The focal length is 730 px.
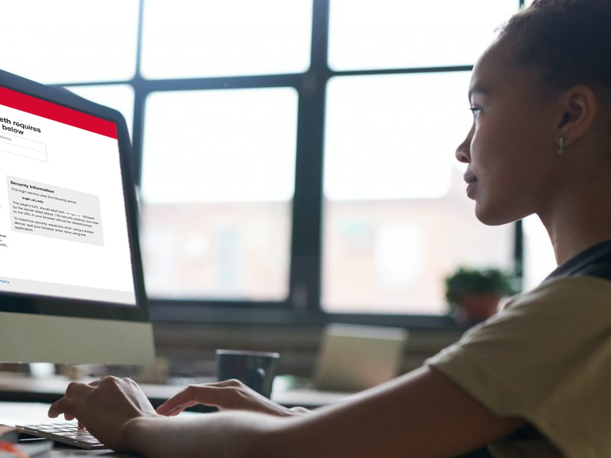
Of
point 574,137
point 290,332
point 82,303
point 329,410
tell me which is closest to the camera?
point 329,410

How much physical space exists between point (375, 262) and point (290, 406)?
2.62m

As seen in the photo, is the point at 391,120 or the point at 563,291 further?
the point at 391,120

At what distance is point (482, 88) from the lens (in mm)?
928

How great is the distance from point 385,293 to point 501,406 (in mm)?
3284

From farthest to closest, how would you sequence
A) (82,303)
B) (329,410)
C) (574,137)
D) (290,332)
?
(290,332) → (82,303) → (574,137) → (329,410)

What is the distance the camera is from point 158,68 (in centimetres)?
414

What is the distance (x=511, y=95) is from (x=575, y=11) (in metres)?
0.12

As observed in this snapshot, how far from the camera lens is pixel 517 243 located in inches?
148

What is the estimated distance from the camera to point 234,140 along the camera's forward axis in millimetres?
4025

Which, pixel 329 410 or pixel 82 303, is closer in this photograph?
pixel 329 410

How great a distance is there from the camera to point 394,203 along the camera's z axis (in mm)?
3867

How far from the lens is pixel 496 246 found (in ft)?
12.5

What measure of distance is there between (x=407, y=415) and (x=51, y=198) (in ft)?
1.97

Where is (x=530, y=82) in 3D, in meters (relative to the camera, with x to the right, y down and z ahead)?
(0.27, -0.17, 0.88)

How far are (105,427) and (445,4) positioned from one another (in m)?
3.56

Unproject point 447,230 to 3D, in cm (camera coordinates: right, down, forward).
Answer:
(74, 1, 387)

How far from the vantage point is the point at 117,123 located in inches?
45.4

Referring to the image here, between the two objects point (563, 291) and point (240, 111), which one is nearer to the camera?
point (563, 291)

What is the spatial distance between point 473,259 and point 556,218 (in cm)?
301

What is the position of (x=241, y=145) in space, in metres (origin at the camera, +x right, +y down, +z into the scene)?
(-0.35, -0.46, 4.01)

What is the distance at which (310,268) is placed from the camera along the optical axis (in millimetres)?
3922

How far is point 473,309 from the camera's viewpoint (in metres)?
3.44
